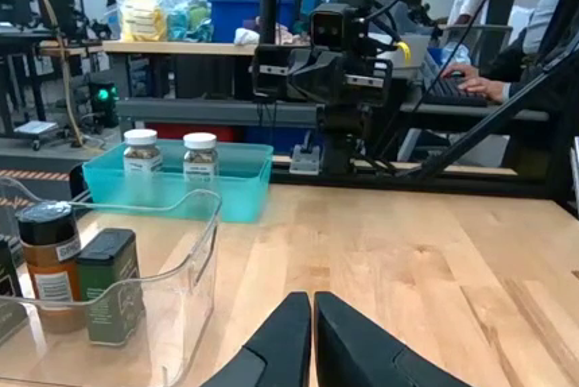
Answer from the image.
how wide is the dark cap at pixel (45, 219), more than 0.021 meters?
Yes
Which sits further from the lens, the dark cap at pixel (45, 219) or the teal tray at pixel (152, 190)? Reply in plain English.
Given the teal tray at pixel (152, 190) and the dark cap at pixel (45, 219), the farther one from the lens is the teal tray.
